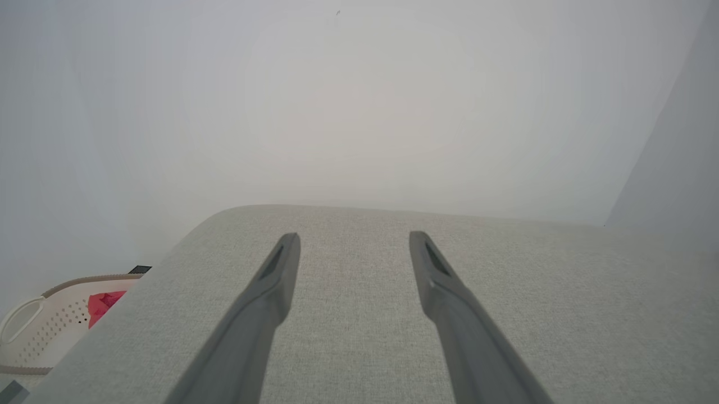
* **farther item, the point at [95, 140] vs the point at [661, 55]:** the point at [95, 140]
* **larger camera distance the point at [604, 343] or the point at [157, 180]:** the point at [157, 180]
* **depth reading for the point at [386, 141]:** 25.1 inches
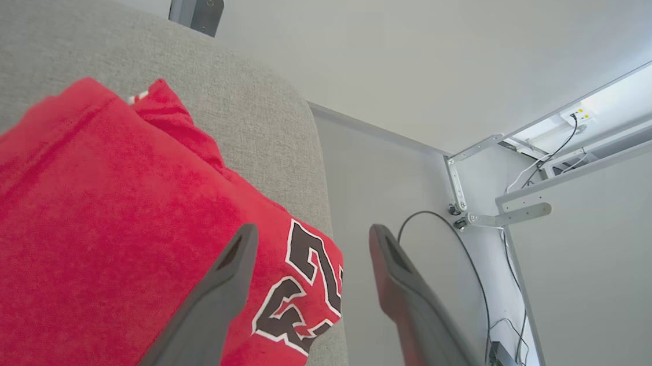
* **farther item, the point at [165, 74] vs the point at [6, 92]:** the point at [165, 74]
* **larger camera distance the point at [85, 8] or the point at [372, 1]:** the point at [372, 1]
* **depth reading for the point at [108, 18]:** 9.3 inches
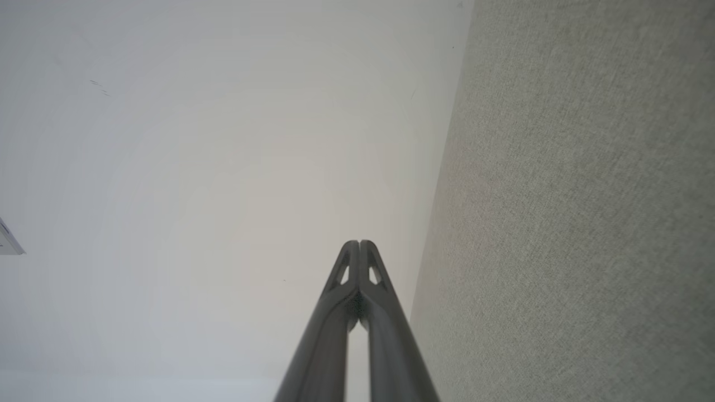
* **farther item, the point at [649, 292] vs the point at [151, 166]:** the point at [151, 166]
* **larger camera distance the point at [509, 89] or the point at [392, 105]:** the point at [392, 105]
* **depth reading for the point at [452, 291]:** 12.7 inches
